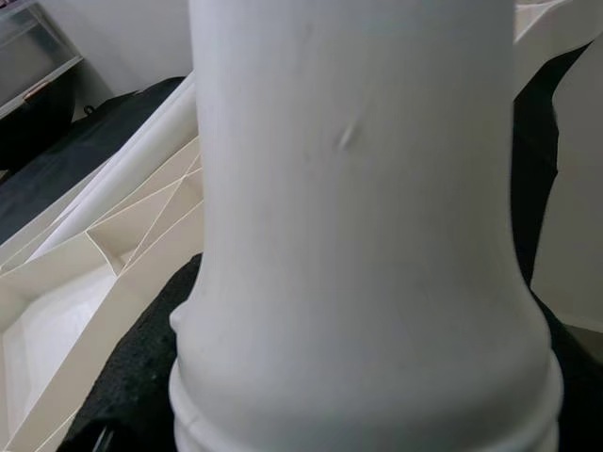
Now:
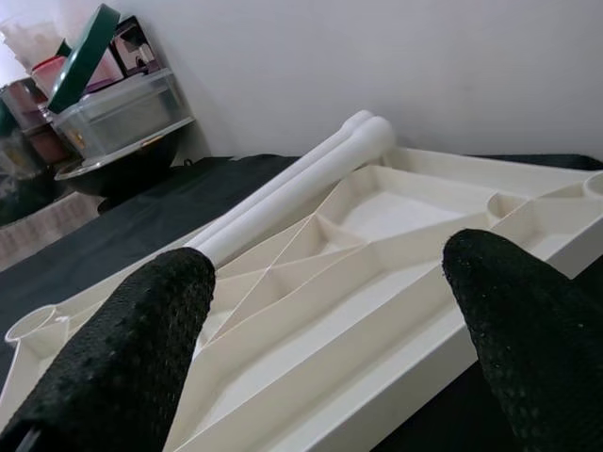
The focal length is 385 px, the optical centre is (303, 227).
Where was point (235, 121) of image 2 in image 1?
[128, 48]
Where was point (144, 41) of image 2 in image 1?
out of view
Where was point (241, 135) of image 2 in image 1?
[140, 64]
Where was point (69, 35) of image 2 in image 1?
out of view
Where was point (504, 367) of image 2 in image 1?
on the gripper
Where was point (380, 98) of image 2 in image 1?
out of view
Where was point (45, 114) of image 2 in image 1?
out of view
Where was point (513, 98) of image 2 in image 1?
out of view
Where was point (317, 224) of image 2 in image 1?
hidden
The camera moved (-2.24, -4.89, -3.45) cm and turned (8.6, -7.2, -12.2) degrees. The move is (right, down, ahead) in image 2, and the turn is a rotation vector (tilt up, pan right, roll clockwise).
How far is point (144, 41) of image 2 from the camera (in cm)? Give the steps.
Same point in image 1: out of view, so can't triangulate
Depth ≈ 91.4 cm
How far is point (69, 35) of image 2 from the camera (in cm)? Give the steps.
Same point in image 1: out of view, so can't triangulate
Depth ≈ 113.7 cm
